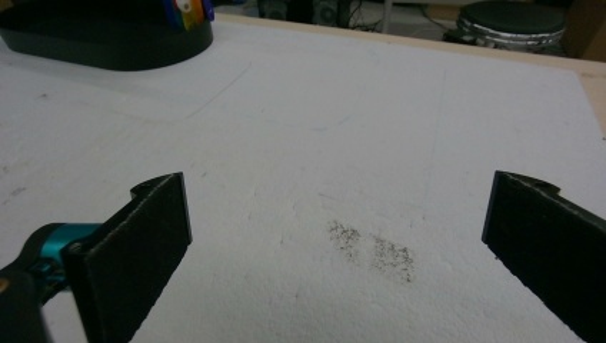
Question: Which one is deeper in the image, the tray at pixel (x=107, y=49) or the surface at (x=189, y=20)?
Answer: the surface at (x=189, y=20)

